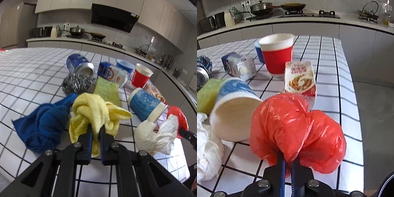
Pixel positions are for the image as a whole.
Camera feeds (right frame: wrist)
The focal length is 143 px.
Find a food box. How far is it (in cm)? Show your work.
Location: (300, 79)
Opposite edges: (284, 84), (315, 83)
Span in the image = √((315 - 284)² + (84 - 83)²) = 31 px
Physical span ≈ 4.9 cm
Depth = focal length × physical span / span in the image = 143 × 4.9 / 31 = 22.6 cm
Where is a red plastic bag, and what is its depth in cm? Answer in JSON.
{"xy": [291, 130], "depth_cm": 11.4}
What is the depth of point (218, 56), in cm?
47.2
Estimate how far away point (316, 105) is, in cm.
22.3
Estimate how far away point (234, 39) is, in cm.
164.0
